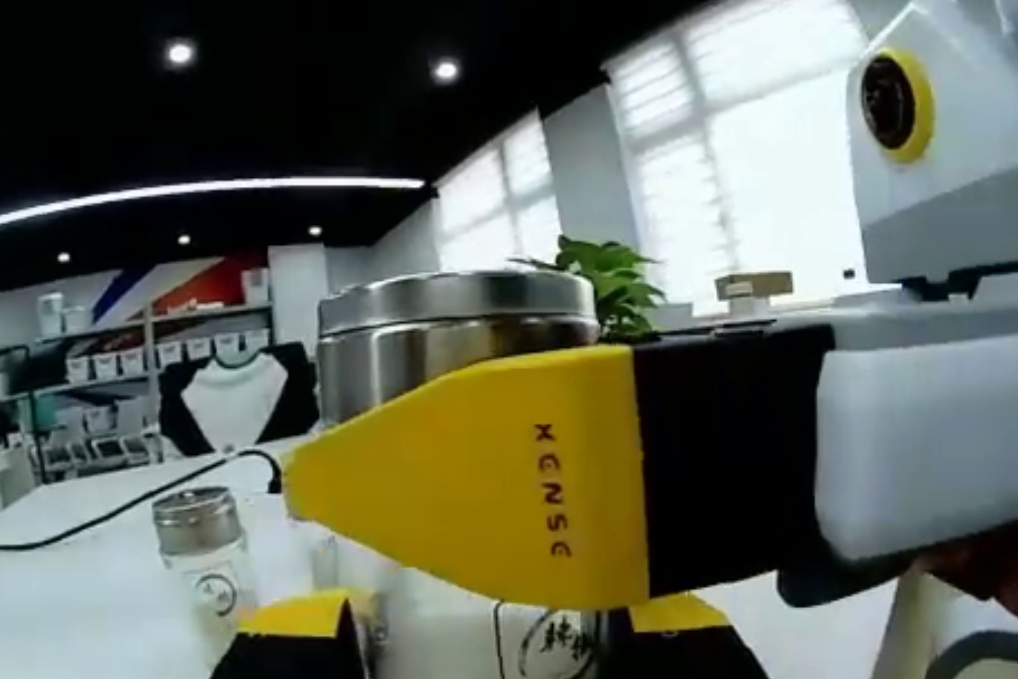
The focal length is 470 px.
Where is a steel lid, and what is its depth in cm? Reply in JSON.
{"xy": [490, 293], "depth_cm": 6.7}
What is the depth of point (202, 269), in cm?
444.2
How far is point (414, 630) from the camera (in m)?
0.076
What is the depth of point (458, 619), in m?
0.073
